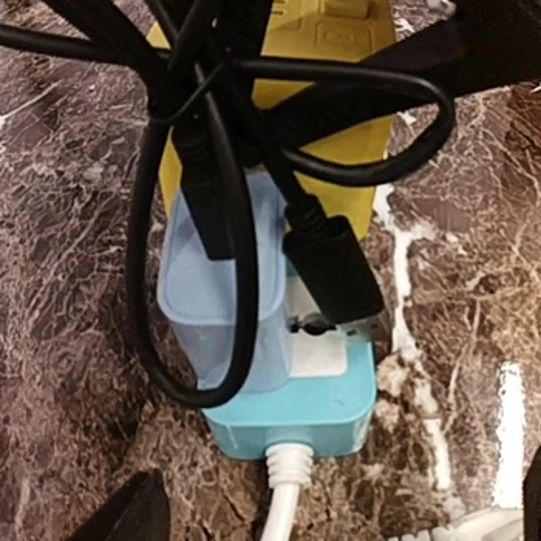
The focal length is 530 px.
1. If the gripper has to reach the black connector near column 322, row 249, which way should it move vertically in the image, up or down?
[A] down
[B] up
B
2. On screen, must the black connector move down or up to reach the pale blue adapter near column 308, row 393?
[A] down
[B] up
A
